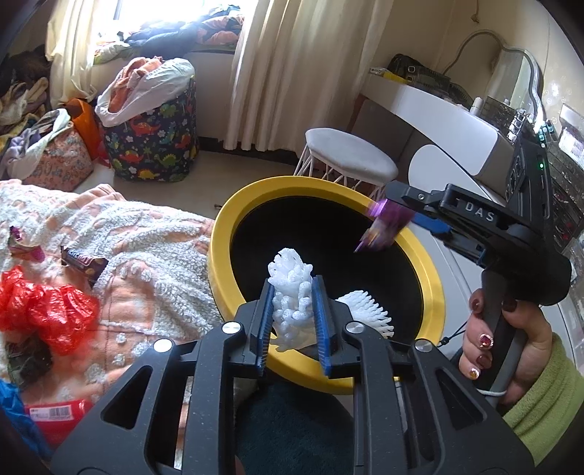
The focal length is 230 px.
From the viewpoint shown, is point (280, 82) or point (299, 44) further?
point (280, 82)

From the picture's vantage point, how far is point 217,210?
3.246 ft

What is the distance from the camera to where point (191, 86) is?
82.0 cm

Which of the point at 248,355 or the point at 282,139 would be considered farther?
the point at 282,139

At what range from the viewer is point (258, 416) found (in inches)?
5.70

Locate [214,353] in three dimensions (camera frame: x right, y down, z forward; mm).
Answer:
(-24, 38, 61)

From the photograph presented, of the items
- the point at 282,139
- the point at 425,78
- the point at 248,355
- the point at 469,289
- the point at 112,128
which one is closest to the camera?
the point at 248,355

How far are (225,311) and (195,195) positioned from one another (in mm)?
997

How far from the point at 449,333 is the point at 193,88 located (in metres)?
1.36

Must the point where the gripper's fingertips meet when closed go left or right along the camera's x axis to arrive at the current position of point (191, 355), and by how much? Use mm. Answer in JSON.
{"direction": "left", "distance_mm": 35}

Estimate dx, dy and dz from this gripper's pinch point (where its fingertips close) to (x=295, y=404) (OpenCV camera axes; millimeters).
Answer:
(4, 117, 26)

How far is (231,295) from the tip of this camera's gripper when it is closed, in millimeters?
49

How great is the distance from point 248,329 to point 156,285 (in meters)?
0.13

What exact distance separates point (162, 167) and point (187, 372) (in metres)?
1.11

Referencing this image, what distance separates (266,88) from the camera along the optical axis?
96.0 cm

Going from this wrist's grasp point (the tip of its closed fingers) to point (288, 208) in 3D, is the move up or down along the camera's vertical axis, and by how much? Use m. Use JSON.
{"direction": "up", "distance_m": 0.067}

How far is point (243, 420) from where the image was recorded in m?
0.14

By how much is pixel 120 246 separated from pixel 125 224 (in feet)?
0.11

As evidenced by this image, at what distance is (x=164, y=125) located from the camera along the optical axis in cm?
78.7

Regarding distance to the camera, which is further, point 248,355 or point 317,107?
point 317,107

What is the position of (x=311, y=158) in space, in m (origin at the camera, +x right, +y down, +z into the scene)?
(0.065, -0.240, 0.706)

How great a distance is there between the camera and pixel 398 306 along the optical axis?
0.27 m

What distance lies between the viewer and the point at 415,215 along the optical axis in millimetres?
192

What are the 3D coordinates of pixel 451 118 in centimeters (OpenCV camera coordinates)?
(45.4, -32.2, 45.8)

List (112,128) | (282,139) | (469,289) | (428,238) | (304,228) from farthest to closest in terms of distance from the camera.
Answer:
1. (282,139)
2. (112,128)
3. (428,238)
4. (469,289)
5. (304,228)

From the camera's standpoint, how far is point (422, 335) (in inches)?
7.20

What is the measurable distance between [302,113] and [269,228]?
1059 mm
